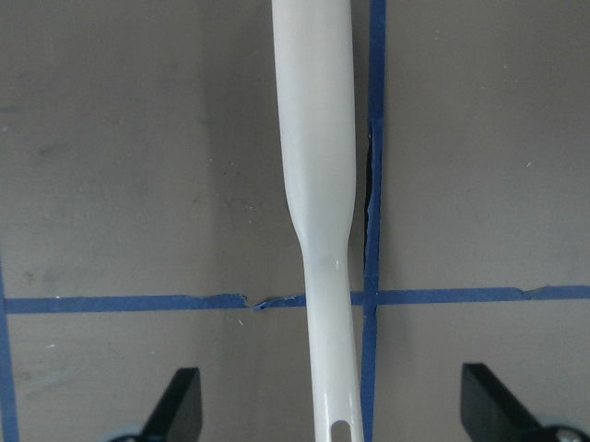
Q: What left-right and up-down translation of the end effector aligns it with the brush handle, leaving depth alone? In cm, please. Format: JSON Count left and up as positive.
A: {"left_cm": 0.5, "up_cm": 14.7}
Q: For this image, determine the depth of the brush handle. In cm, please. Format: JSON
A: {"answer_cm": 20.5}
